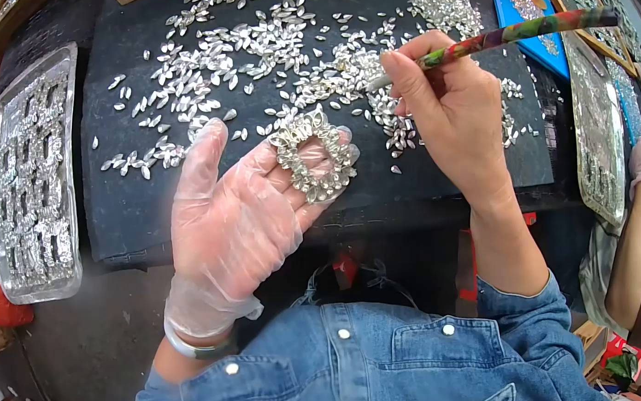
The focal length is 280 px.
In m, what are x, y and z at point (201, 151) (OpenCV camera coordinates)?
(-0.069, -0.030, 0.153)

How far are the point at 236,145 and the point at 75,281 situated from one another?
0.688ft

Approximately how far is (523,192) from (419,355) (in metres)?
0.204

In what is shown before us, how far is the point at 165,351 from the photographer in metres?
0.233

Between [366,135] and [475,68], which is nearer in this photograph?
[475,68]

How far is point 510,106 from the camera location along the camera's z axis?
25.2 cm

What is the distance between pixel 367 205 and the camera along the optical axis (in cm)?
23.6

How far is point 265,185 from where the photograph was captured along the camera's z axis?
0.654 ft

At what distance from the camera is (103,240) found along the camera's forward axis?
21.1 cm

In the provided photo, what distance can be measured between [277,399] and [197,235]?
0.476 feet

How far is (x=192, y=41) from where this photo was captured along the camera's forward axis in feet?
0.738

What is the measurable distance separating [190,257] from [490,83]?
0.713 ft

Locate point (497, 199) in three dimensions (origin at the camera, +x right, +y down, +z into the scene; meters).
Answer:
(0.132, -0.005, 0.182)

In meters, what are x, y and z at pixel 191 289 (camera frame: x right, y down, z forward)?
(-0.085, 0.057, 0.165)

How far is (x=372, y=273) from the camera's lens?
1.491 feet

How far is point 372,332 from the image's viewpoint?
0.778 feet

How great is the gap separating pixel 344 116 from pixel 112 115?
22.6 centimetres

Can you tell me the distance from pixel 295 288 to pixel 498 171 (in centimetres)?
30.3

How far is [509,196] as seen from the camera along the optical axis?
18.4 centimetres
